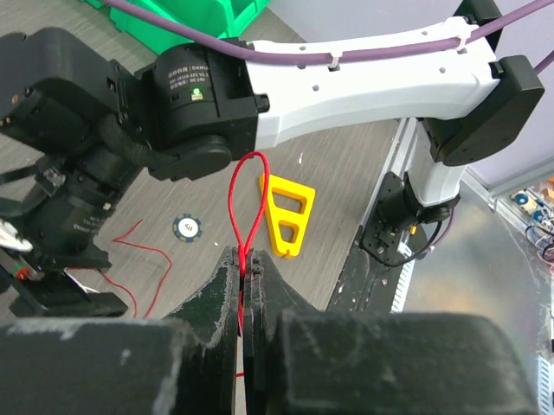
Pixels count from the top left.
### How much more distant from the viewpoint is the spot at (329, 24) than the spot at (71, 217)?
55.4 centimetres

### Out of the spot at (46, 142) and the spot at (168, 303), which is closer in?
the spot at (46, 142)

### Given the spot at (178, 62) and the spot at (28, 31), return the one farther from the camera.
the spot at (28, 31)

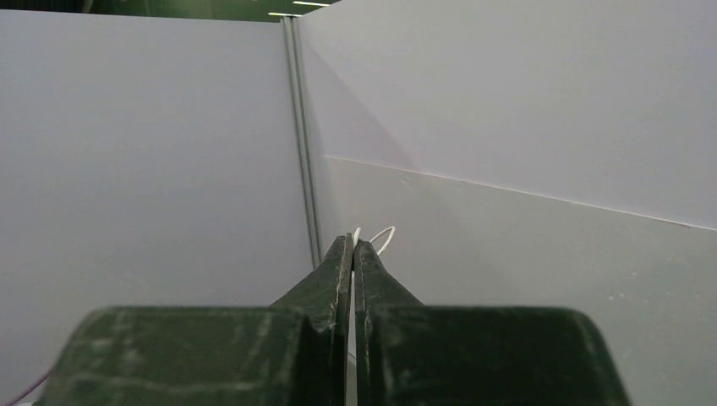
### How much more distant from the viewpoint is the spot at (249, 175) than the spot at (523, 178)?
37.3 centimetres

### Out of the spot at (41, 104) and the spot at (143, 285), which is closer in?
the spot at (41, 104)

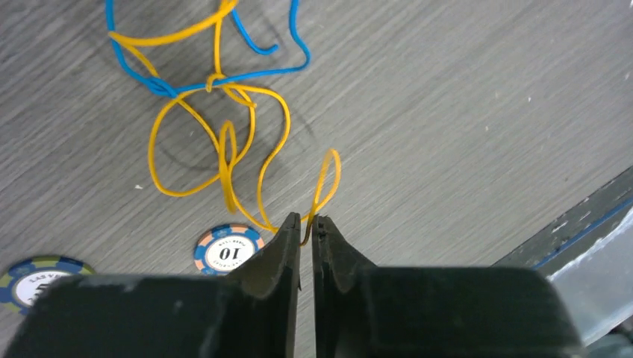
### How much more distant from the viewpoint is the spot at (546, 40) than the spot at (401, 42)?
3.3 centimetres

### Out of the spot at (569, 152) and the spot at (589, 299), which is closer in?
the spot at (569, 152)

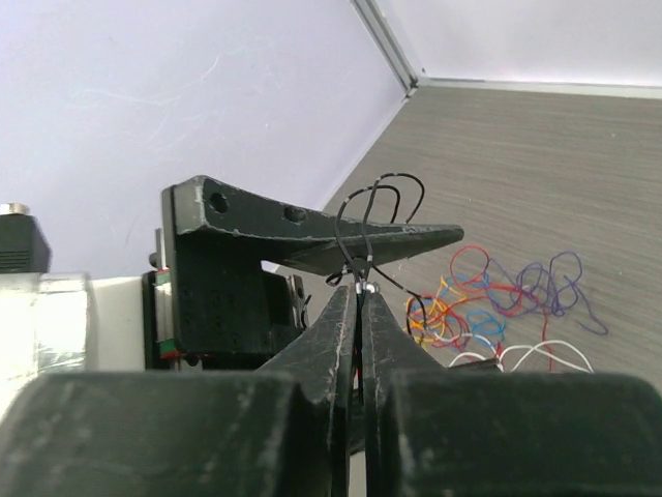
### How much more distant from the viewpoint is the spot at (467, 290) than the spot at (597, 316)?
11.5 centimetres

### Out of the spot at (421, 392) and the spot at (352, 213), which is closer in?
the spot at (421, 392)

